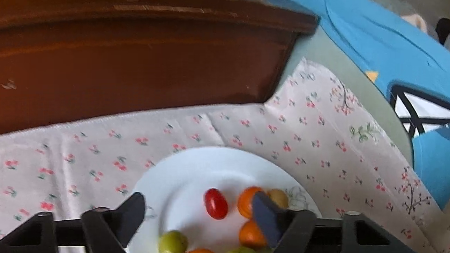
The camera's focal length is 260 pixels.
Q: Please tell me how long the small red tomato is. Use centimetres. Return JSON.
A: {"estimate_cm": 3.1}
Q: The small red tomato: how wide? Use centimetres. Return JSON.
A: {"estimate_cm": 2.0}
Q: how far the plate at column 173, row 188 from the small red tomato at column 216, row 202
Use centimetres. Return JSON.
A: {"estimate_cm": 4.4}
